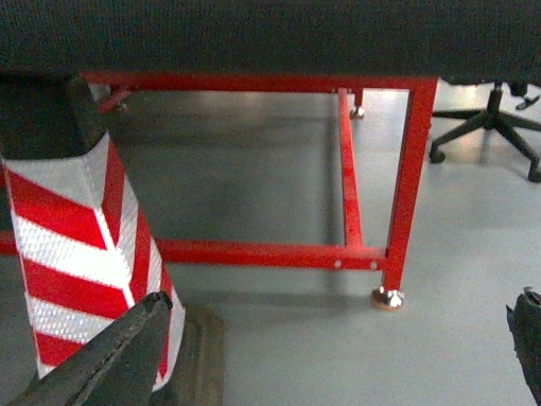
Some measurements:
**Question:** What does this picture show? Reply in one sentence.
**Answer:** A low view across a smooth grey floor shows a red metal frame under a dark surface, a red-and-white striped piece on the left, and the wheeled base of a chair in the background.

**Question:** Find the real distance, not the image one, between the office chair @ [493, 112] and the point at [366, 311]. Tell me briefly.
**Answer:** About 1.124 m.

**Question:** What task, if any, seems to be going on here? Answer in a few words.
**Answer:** No clear task; nothing is being held.

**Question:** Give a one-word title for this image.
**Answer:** Underneath

